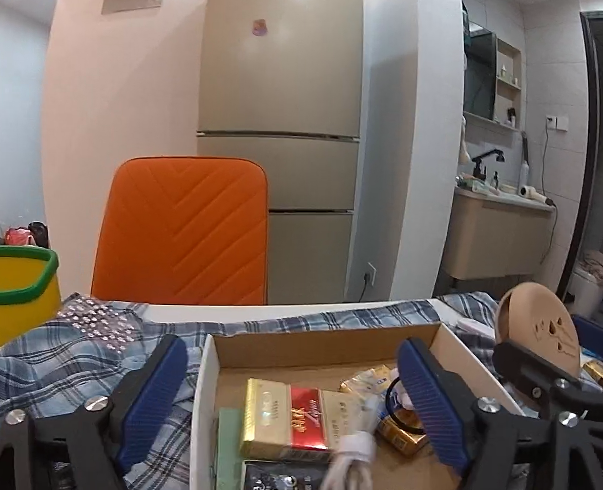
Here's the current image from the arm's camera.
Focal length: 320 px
The distance between the lens and point (97, 270) is 56.6 centimetres.
Between the open cardboard box @ (327, 336) and the orange chair @ (184, 229), the lens is nearest to the open cardboard box.
Of the two, point (348, 351) and the red-and-gold pack @ (286, 425), the one nearest the camera is the red-and-gold pack @ (286, 425).
Straight-line distance, the open cardboard box @ (327, 336) to the orange chair @ (184, 229): 37.8 centimetres.
Of point (402, 274) and point (411, 100), the one with the larger depth is point (402, 274).
